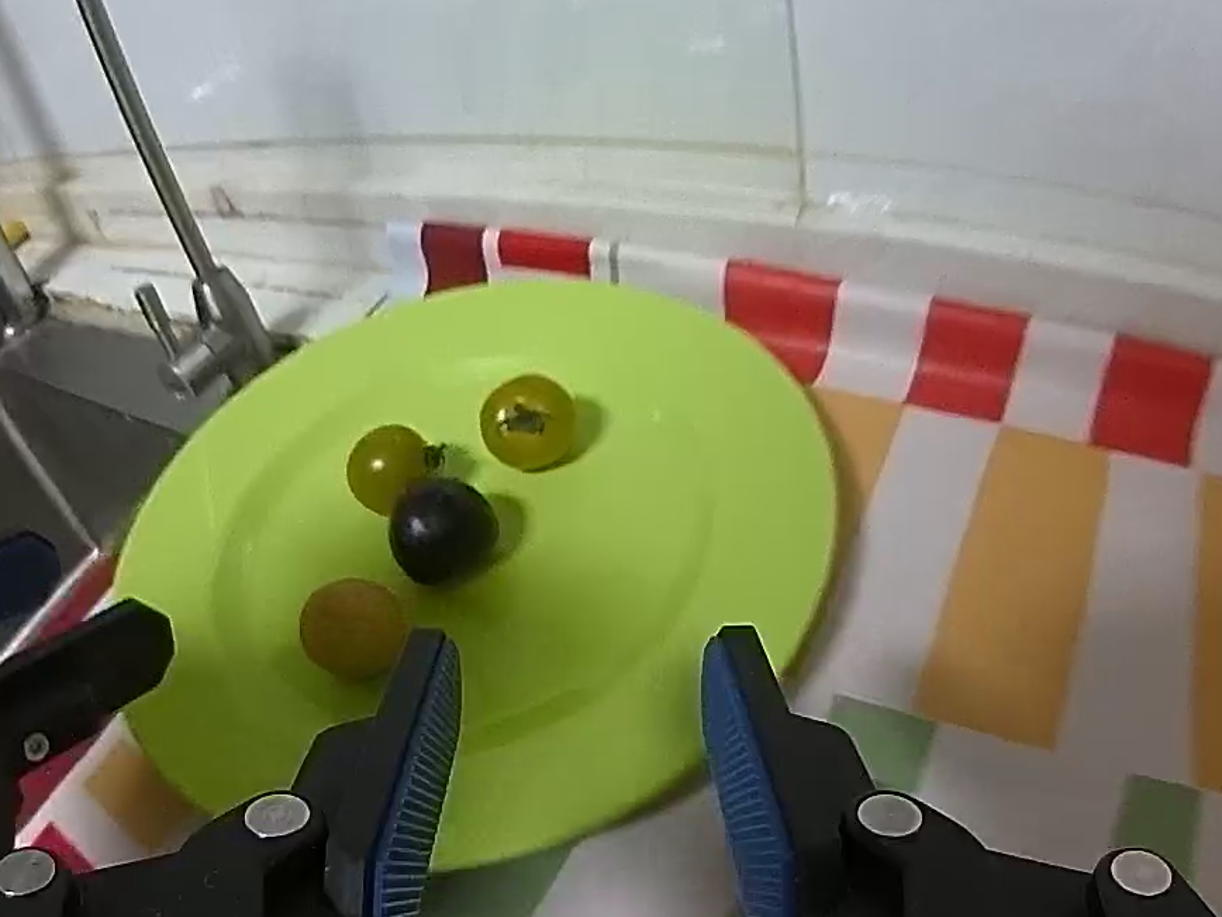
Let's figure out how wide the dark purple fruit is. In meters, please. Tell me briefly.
The dark purple fruit has a width of 0.030 m.
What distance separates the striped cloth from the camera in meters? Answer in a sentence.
The distance between the lens and the striped cloth is 0.196 m.
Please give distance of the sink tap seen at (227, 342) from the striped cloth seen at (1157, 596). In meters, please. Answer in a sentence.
Taking depth into account, the sink tap seen at (227, 342) and the striped cloth seen at (1157, 596) are 0.350 m apart.
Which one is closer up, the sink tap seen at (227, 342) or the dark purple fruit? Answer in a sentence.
Between the sink tap seen at (227, 342) and the dark purple fruit, the lens is nearest to the dark purple fruit.
